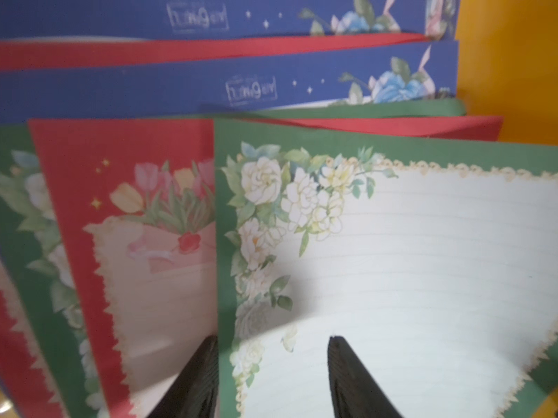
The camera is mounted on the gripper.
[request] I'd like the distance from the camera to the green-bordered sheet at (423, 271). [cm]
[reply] 10.8cm
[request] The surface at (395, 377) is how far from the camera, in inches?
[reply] 4.8in
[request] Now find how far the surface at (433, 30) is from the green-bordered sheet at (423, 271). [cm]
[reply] 9.6cm
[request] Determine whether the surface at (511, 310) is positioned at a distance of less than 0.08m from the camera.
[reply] no
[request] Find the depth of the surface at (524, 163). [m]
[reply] 0.091m
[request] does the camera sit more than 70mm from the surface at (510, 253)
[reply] yes
